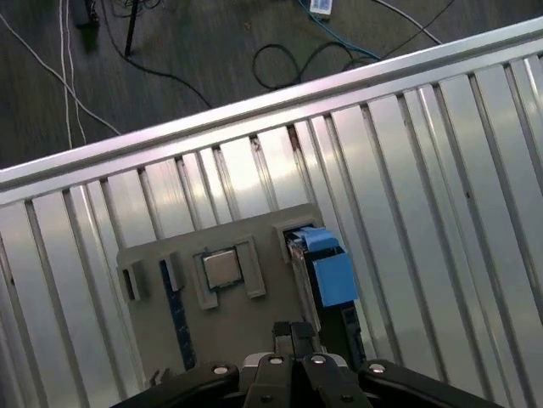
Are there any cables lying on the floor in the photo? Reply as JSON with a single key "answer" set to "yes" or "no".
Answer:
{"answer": "yes"}
From the camera's point of view, how much farther is the floor at pixel column 280, row 59 than the small square silver chip at pixel column 222, row 269 in cm? A rough figure will do.
Answer:
88 cm
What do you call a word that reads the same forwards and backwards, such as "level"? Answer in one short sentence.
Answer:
It is called a palindrome.
Now determine: the spot at pixel column 327, row 270 or pixel column 100, row 350, which is farther from the camera?
Answer:
pixel column 100, row 350
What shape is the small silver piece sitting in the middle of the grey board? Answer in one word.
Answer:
Square
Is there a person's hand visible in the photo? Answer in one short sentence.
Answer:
No, there is no hand visible in the photo.
